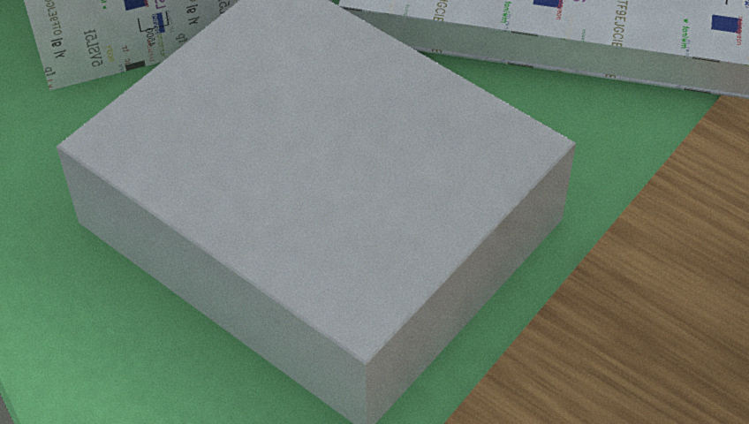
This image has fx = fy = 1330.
Where along the depth axis is the box near column 320, row 193, counting from the camera? I need it in inches. The camera is 18.9 inches from the box near column 320, row 193.
How far from the camera would you say pixel column 339, row 202 is? I need it in inches. Somewhere near 18.8 inches.
How much distance separates the camera from pixel column 419, row 261? I need it in inches. The camera is 18.2 inches from pixel column 419, row 261.
How far back from the lens is pixel column 602, row 282? I need it in inches. 20.2 inches from the camera.
Checking: how far is the box near column 320, row 193 from pixel column 419, row 261? I need it in inches. I'd say 1.8 inches.
